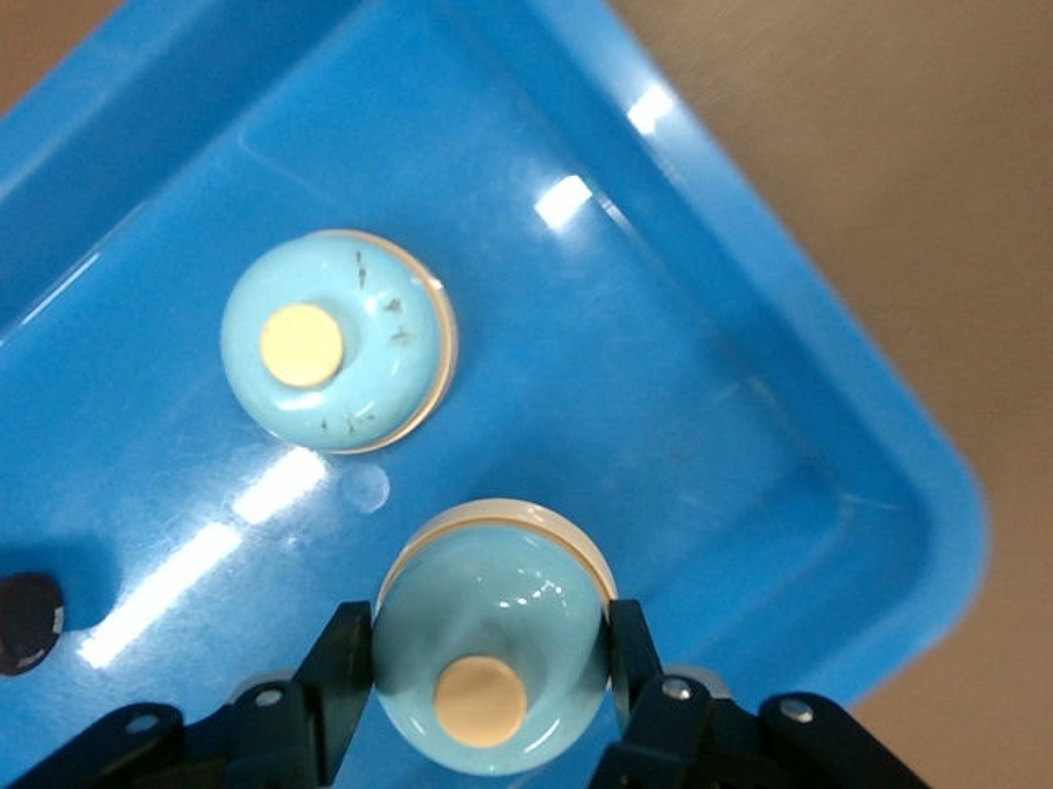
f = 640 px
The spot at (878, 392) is 32 millimetres above the table.
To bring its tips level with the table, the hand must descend 41 millimetres.
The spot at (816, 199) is 0 millimetres above the table.
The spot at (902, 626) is 31 millimetres above the table.
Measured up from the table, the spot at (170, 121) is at 18 millimetres.
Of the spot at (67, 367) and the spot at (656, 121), the spot at (656, 121) is higher.
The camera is 199 millimetres above the table.
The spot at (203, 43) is 27 millimetres above the table.
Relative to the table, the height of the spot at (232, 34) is 24 millimetres.
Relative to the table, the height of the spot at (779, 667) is 21 millimetres.
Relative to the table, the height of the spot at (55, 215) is 21 millimetres.
